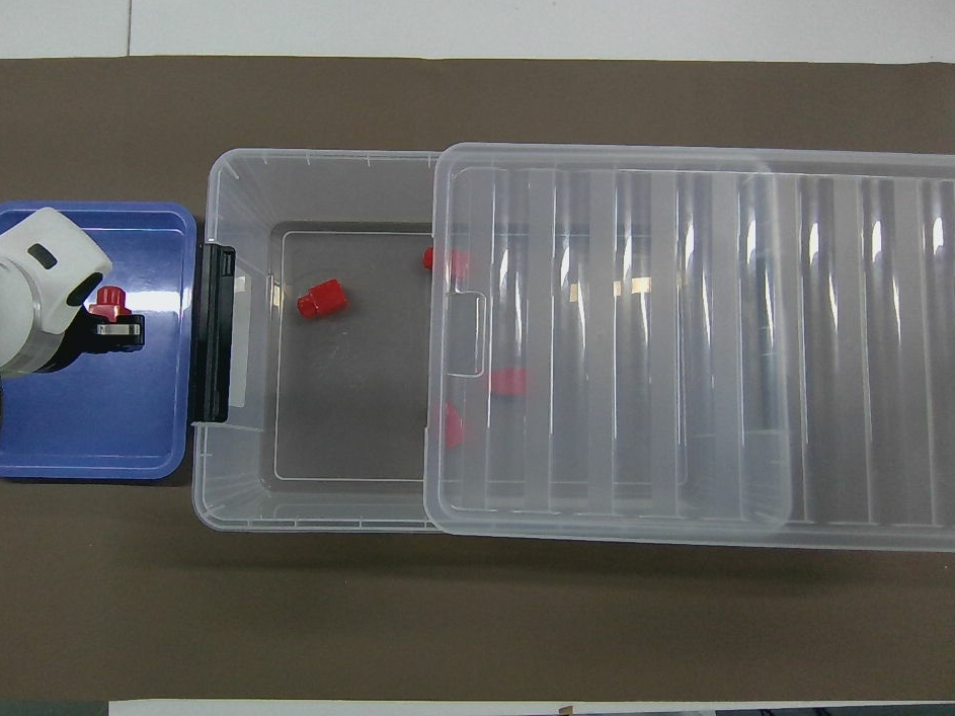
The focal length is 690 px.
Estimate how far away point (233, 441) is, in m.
0.843
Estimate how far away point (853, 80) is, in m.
0.893
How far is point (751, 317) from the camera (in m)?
0.694
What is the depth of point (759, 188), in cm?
70.4
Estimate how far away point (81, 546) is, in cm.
81.9
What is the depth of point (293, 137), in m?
0.889
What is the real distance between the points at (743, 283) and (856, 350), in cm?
12.2
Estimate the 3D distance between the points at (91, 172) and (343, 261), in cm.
34.1
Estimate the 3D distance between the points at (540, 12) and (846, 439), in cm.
63.6
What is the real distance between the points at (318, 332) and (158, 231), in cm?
23.9
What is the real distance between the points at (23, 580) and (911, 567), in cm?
105.6
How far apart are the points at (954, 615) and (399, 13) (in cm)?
100.6
